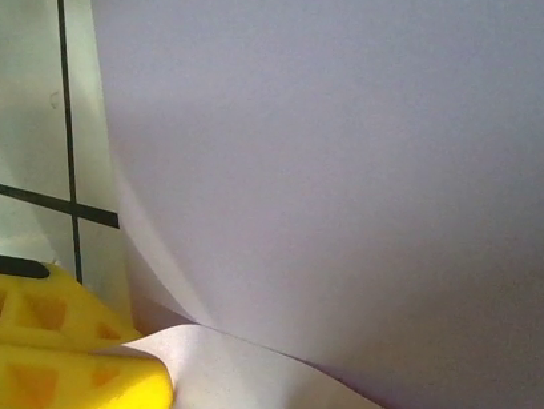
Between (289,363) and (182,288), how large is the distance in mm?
33

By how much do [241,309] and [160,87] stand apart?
0.161 feet

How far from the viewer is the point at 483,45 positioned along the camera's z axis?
0.206 feet

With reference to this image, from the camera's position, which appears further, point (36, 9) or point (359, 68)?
point (36, 9)

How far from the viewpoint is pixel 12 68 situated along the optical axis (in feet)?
0.56

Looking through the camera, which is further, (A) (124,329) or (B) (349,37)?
(A) (124,329)

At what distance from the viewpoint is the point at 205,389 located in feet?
0.36

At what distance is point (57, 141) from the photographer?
5.95 inches

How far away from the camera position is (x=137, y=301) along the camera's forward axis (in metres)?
0.13

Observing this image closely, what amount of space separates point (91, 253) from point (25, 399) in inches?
1.89

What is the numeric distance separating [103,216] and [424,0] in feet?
0.32

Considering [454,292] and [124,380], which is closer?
[454,292]

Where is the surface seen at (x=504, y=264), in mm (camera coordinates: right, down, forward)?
(28, 7, 63)

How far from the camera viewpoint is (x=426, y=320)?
0.07 metres

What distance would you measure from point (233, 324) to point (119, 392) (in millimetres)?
28

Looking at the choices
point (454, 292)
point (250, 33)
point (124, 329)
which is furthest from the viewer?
point (124, 329)

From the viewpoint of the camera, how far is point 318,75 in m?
0.08

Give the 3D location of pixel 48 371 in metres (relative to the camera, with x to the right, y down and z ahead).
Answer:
(-0.046, 0.034, 0.104)

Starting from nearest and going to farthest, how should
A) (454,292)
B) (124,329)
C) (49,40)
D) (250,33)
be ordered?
(454,292) < (250,33) < (124,329) < (49,40)

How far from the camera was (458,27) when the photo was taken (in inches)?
2.55

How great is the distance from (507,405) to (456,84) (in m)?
0.04

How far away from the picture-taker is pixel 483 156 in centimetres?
6.4

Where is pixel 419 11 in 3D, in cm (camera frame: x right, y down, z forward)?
(1.8, -2.4, 6.8)
